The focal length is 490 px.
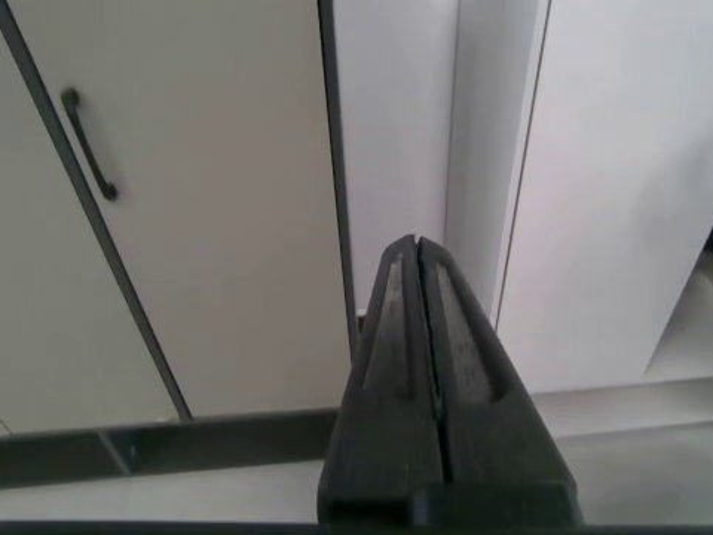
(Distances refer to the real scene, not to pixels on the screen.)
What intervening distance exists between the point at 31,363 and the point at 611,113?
730mm

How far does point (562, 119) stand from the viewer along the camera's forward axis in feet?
1.557

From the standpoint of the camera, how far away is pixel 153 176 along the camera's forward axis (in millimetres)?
494

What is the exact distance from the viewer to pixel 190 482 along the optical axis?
768mm

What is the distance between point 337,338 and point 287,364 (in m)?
0.081

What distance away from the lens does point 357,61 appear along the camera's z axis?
0.698 meters

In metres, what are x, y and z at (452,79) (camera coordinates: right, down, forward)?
(0.139, -0.272, 0.700)

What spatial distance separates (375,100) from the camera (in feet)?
2.372

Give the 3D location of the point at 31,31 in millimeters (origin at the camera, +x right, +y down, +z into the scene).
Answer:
(-271, -197, 416)

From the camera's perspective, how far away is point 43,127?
458 millimetres

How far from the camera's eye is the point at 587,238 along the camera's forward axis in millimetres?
557

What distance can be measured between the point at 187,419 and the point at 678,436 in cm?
78.9

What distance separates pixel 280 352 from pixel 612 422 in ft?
1.866

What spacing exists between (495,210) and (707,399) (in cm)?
58.1

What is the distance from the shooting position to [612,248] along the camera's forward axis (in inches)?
22.39

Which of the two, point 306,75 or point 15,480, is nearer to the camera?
point 306,75

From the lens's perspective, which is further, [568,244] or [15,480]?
[15,480]

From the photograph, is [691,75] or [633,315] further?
[633,315]

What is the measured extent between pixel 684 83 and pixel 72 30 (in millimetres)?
570

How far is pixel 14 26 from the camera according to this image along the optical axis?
1.380 feet

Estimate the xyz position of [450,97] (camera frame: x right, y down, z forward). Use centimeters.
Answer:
(13.9, -25.2, 71.5)
